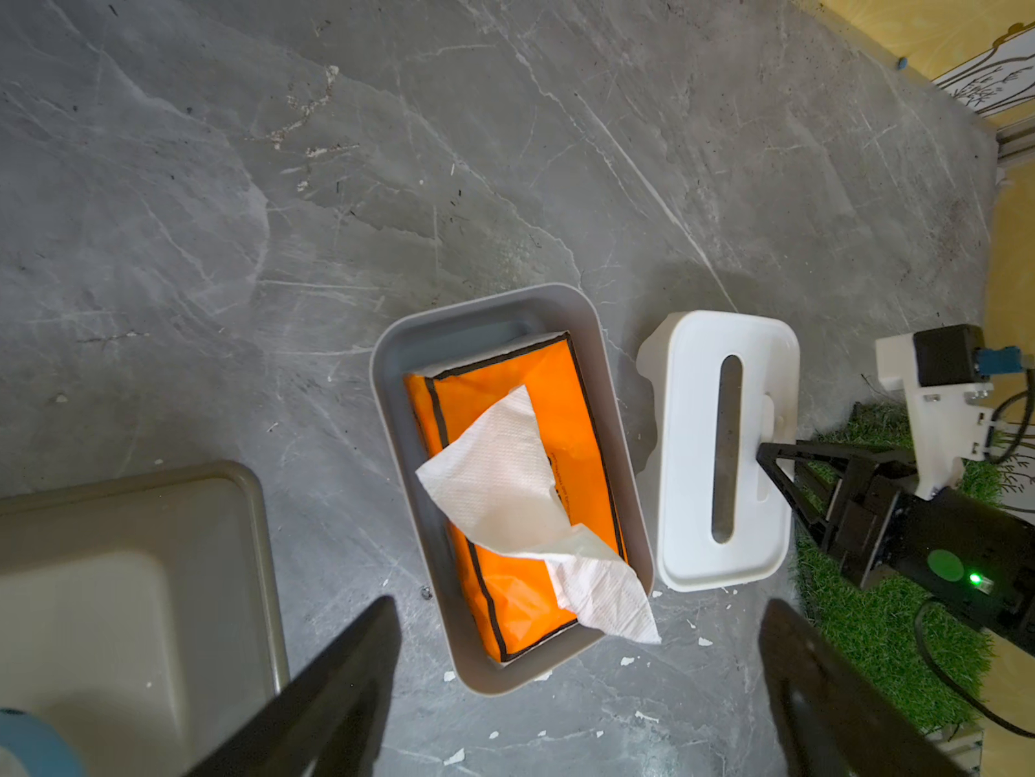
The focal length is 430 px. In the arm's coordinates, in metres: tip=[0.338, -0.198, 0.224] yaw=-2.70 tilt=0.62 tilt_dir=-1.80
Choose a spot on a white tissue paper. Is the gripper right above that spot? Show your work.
White tissue paper: at (490, 484)
Spot straight below the gripper: (476, 502)
Error right in the picture ≈ 0.007 m
Error up in the picture ≈ 0.006 m
Picture right, in the arm's axes = (cos(yaw), sin(yaw)) = (cos(-2.70), sin(-2.70)) = (-0.904, -0.427)
Picture up, in the arm's axes = (-sin(yaw), cos(yaw)) = (0.427, -0.904)
Move = error right · picture right + error up · picture up = 0.007 · (-0.904, -0.427) + 0.006 · (0.427, -0.904) = (-0.004, -0.008) m
New position = tip + move = (0.338, -0.198) + (-0.004, -0.008) = (0.334, -0.206) m
Length of the move = √((-0.004)² + (-0.008)²) = 0.009 m
Lined up (within 0.02 m)? 0.009 < 0.02, so yes
